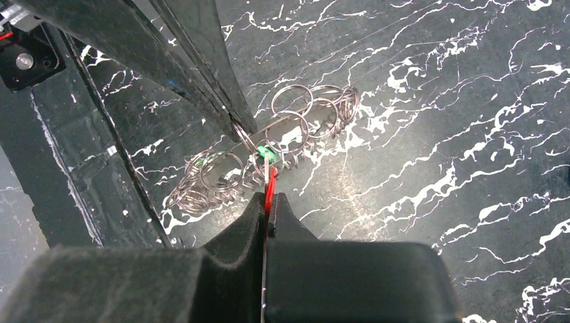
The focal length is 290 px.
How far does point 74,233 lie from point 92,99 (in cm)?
15.8

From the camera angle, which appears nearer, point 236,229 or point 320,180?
point 236,229

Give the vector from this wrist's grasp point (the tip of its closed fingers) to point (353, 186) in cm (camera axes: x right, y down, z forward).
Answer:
(8.6, 0.7, 18.3)

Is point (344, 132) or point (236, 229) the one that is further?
point (344, 132)

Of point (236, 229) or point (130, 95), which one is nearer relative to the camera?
point (236, 229)

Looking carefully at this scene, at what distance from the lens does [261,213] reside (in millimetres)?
114

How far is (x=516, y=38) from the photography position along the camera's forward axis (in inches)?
13.30

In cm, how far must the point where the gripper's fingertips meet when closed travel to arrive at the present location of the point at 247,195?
19.0

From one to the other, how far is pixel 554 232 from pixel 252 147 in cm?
35.6

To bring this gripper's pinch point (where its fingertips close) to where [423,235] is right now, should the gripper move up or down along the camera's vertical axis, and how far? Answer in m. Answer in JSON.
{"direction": "down", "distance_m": 0.063}

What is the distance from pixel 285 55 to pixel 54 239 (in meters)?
0.34

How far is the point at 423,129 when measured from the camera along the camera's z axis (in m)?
0.33

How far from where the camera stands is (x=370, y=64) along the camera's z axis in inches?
13.33

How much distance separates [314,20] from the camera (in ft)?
1.12

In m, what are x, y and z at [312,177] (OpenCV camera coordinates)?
(0.030, 0.015, 0.333)

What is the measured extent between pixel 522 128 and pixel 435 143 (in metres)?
0.10

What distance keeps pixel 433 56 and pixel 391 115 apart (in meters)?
0.09

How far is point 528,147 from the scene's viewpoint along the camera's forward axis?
33.2cm

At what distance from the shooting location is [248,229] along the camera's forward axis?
96 mm

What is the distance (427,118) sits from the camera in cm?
33.5

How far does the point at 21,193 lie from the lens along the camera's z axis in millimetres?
337

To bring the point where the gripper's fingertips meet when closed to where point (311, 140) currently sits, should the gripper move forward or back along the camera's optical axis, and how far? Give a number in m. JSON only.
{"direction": "forward", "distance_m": 0.186}

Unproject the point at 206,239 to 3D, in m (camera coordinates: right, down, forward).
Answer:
(-0.090, 0.086, 0.332)

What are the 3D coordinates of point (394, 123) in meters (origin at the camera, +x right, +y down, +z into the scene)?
(0.126, -0.047, 0.335)

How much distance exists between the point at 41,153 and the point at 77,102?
73 millimetres
